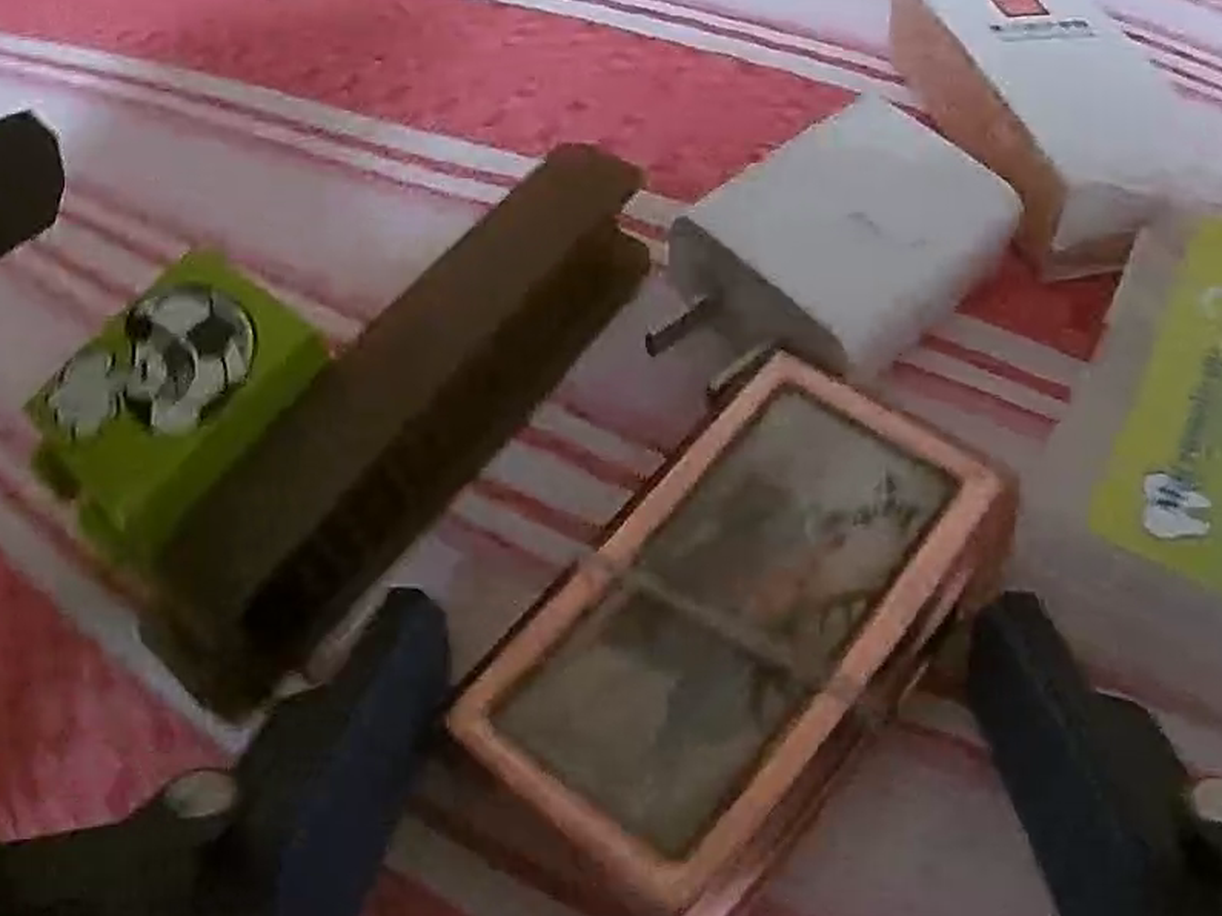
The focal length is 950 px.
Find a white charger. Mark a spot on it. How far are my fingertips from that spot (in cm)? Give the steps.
Where the fingertips would meet: pixel (713, 621), depth ≈ 12.9 cm
White charger: pixel (850, 257), depth ≈ 13.9 cm
Ahead = object depth - fingertip depth = 13.9 - 12.9 = 1.0 cm
Right of the fingertips ≈ 2.1 cm
Down from the fingertips ≈ -5.2 cm
Total distance = sqrt(ahead^2 + right^2 + down^2) = sqrt(1.0^2 + 2.1^2 + (-5.2)^2) = 5.7 cm
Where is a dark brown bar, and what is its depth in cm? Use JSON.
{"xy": [420, 426], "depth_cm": 11.9}
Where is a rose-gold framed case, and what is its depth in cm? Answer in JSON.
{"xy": [735, 618], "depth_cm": 10.6}
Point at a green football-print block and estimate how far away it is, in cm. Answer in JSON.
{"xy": [174, 395], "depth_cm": 11.0}
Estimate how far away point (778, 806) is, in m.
0.093
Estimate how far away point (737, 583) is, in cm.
10.9
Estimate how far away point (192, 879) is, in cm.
6.1
